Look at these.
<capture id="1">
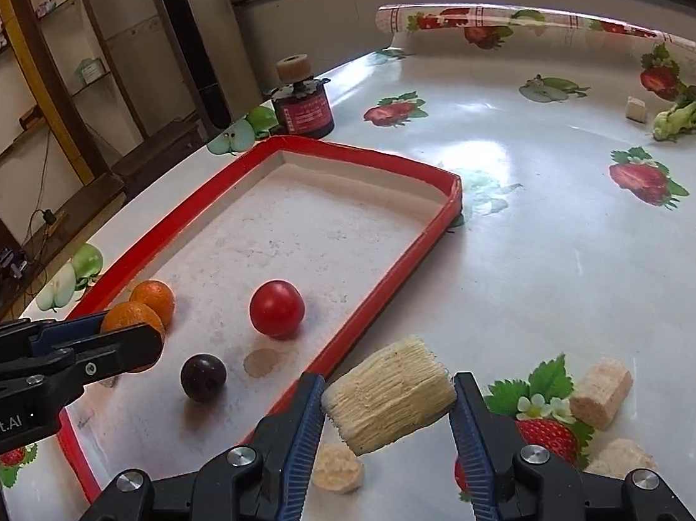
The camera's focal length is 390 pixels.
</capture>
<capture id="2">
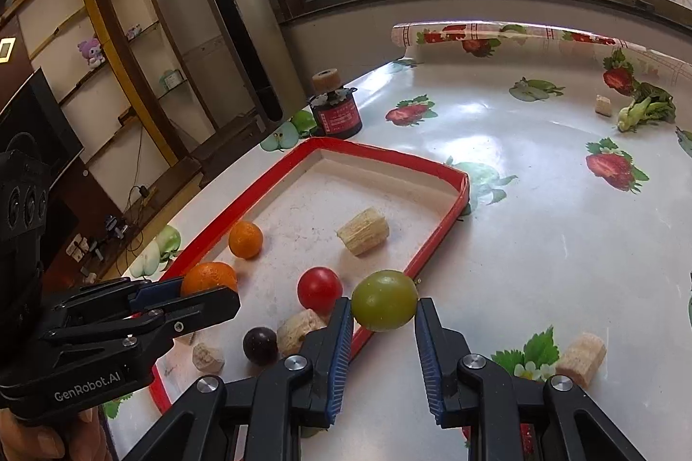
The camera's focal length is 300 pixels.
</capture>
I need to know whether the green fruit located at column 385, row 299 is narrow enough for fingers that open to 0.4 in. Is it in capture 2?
no
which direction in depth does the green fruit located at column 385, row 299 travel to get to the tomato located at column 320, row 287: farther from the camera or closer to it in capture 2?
farther
